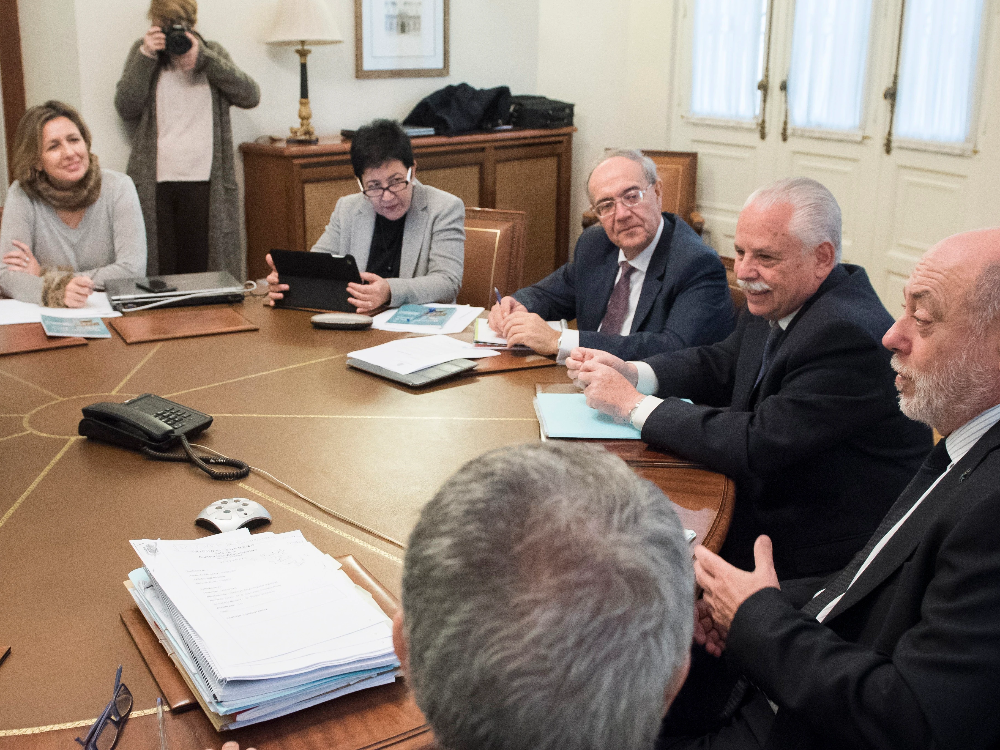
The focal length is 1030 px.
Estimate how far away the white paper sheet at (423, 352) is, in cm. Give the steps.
Opposite edges: (347, 355), (499, 354)
Real size across the line of sight ~ 38.1 cm
Size in pixels = sqrt((499 - 347)**2 + (355 - 354)**2) = 152 px
Depth = focal length * real size / size in pixels = 1030 * 38.1 / 152 = 258.2 cm
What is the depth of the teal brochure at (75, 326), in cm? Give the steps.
Opposite edges: (42, 326), (107, 328)
Real size across the line of sight ~ 18.5 cm
Size in pixels = sqrt((107 - 42)**2 + (328 - 326)**2) = 65 px
Depth = focal length * real size / size in pixels = 1030 * 18.5 / 65 = 293.2 cm
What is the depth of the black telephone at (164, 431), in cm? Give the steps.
Opposite edges: (82, 411), (250, 467)
Real size across the line of sight ~ 35.6 cm
Size in pixels = sqrt((250 - 82)**2 + (467 - 411)**2) = 177 px
Depth = focal length * real size / size in pixels = 1030 * 35.6 / 177 = 207.2 cm
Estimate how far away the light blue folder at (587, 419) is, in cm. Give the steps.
Opposite edges: (540, 430), (639, 431)
Real size across the line of sight ~ 20.5 cm
Size in pixels = sqrt((639 - 540)**2 + (431 - 430)**2) = 99 px
Depth = focal length * real size / size in pixels = 1030 * 20.5 / 99 = 213.3 cm
